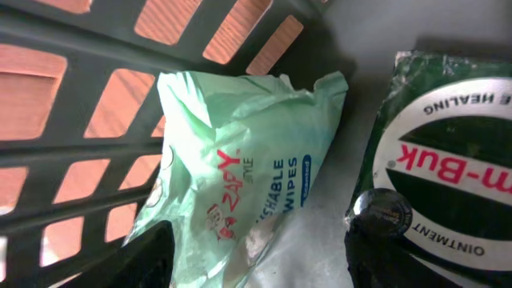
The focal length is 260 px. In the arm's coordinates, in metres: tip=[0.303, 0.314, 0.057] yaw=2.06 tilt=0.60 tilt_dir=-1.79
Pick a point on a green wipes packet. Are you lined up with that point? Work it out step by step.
Green wipes packet: at (239, 176)
Going straight down, the gripper lands at: (255, 236)
Error right in the image ~ 0.002 m
Error up in the image ~ 0.025 m
Image right, in the arm's axes = (cos(yaw), sin(yaw)) = (cos(2.06), sin(2.06)) = (-0.470, 0.883)
Image up, in the arm's axes = (-sin(yaw), cos(yaw)) = (-0.883, -0.470)
Move = error right * image right + error up * image up = 0.002 * (-0.470, 0.883) + 0.025 * (-0.883, -0.470) = (-0.023, -0.010) m
New position = tip + move = (0.303, 0.314) + (-0.023, -0.010) = (0.280, 0.304) m
Distance to move = sqrt((-0.023)**2 + (-0.010)**2) = 0.025 m
Lined up (within 0.02 m)? 0.025 >= 0.02, so no
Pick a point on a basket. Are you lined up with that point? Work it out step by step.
Basket: at (72, 144)
Going straight down, the gripper lands at: (255, 236)
Error right in the image ~ -0.039 m
Error up in the image ~ 0.035 m
Image right, in the arm's axes = (cos(yaw), sin(yaw)) = (cos(2.06), sin(2.06)) = (-0.470, 0.883)
Image up, in the arm's axes = (-sin(yaw), cos(yaw)) = (-0.883, -0.470)
Move = error right * image right + error up * image up = -0.039 * (-0.470, 0.883) + 0.035 * (-0.883, -0.470) = (-0.013, -0.051) m
New position = tip + move = (0.303, 0.314) + (-0.013, -0.051) = (0.290, 0.263) m
Distance to move = sqrt((-0.013)**2 + (-0.051)**2) = 0.053 m
Lined up (within 0.02 m)? 0.053 >= 0.02, so no
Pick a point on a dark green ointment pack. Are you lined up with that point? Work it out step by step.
Dark green ointment pack: at (448, 176)
Going straight down, the gripper lands at: (255, 236)
Error right in the image ~ 0.059 m
Error up in the image ~ 0.026 m
Image right, in the arm's axes = (cos(yaw), sin(yaw)) = (cos(2.06), sin(2.06)) = (-0.470, 0.883)
Image up, in the arm's axes = (-sin(yaw), cos(yaw)) = (-0.883, -0.470)
Move = error right * image right + error up * image up = 0.059 * (-0.470, 0.883) + 0.026 * (-0.883, -0.470) = (-0.051, 0.040) m
New position = tip + move = (0.303, 0.314) + (-0.051, 0.040) = (0.252, 0.354) m
Distance to move = sqrt((-0.051)**2 + 0.040**2) = 0.065 m
Lined up (within 0.02 m)? 0.065 >= 0.02, so no
